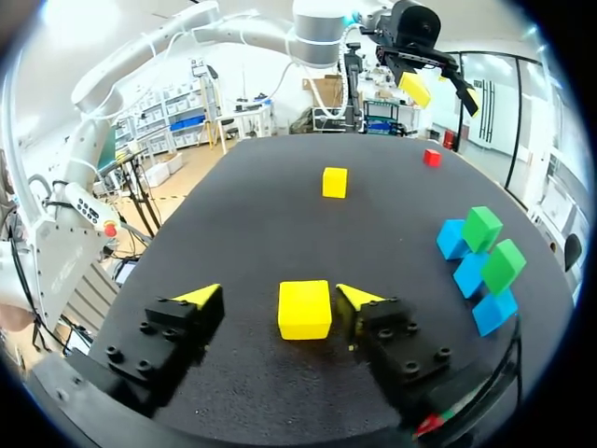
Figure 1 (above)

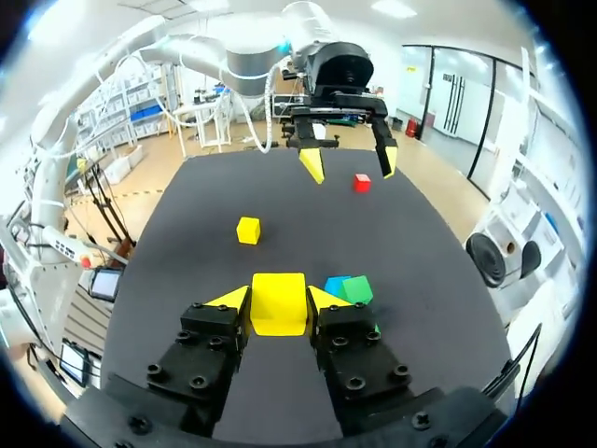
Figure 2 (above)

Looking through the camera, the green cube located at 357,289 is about 0.193 meters away.
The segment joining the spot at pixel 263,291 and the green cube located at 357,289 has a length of 0.133 meters.
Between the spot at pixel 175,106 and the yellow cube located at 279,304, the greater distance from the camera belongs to the spot at pixel 175,106.
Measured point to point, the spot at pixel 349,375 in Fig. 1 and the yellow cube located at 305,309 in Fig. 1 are 0.055 meters apart.
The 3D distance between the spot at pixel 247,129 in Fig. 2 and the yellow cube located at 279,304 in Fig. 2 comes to 3.584 meters.
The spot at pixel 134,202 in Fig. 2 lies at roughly 1.673 meters from the camera.
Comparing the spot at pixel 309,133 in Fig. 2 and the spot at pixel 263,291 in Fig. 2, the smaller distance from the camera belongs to the spot at pixel 263,291 in Fig. 2.
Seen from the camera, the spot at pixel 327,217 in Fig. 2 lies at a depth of 0.370 meters.
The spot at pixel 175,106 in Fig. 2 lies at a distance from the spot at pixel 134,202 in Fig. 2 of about 2.749 meters.
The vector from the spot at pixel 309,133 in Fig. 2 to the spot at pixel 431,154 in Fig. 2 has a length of 3.847 meters.
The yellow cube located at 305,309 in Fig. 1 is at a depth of 0.101 meters.
